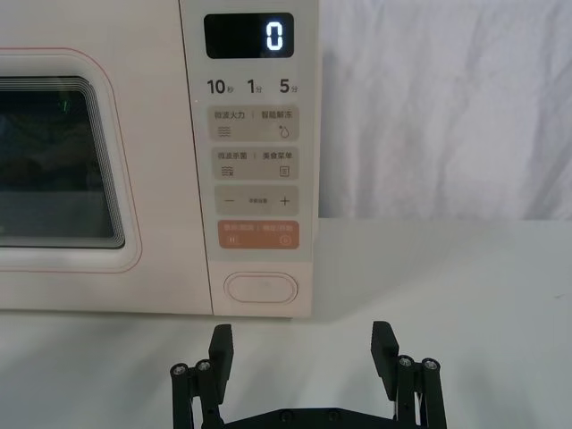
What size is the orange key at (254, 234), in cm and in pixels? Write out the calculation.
Actual span ≈ 5.9 cm
Edge pixels: (218, 234), (298, 234)
Span in pixels = 298 - 218 = 80 px
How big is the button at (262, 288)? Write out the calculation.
Actual span ≈ 5.8 cm
Edge pixels: (224, 288), (298, 288)
Span in pixels = 298 - 224 = 74 px
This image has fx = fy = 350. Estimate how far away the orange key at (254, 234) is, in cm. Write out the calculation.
Depth = focal length * actual span / span in pixels = 350 * 5.9 / 80 = 25.8 cm
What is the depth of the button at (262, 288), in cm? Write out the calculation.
Depth = focal length * actual span / span in pixels = 350 * 5.8 / 74 = 27.4 cm
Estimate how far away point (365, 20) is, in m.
0.48
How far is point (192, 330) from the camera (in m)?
0.29
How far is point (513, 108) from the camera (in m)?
0.51
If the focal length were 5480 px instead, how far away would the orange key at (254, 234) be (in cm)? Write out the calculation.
Depth = focal length * actual span / span in pixels = 5480 * 5.9 / 80 = 404.2 cm
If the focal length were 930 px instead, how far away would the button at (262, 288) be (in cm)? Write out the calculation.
Depth = focal length * actual span / span in pixels = 930 * 5.8 / 74 = 72.9 cm
